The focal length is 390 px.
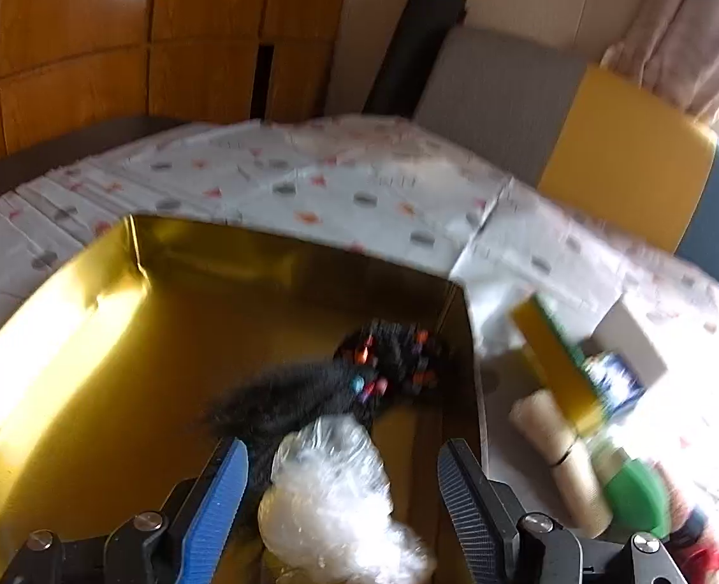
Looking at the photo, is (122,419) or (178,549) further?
(122,419)

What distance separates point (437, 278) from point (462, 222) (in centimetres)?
23.7

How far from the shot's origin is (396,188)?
20.91 inches

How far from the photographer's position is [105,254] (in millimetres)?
260

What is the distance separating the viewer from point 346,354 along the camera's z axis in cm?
23.0

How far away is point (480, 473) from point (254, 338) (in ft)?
0.67

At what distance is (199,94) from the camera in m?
0.94

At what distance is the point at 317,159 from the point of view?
576mm

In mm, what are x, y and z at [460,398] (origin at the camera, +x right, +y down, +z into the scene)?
(59, 60, 214)

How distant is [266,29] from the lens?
1.00 metres

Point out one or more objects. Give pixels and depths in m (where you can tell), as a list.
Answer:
- beige roll [561,458]: 0.204 m
- white box [631,336]: 0.315 m
- gold tin tray [58,356]: 0.213 m
- green lid [638,496]: 0.178 m
- yellow-green sponge [561,362]: 0.236 m
- crumpled clear plastic bag [345,509]

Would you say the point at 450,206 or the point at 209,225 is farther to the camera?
the point at 450,206

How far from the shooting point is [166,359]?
0.24 m

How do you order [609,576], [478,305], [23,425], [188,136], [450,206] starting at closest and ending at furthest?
[609,576], [23,425], [478,305], [450,206], [188,136]

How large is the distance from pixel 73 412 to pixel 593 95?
3.540 feet

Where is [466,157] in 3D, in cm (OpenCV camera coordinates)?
(21.7, -27.7, 75.0)

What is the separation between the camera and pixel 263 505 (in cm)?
13.7

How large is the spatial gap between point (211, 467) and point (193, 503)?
0.65 inches
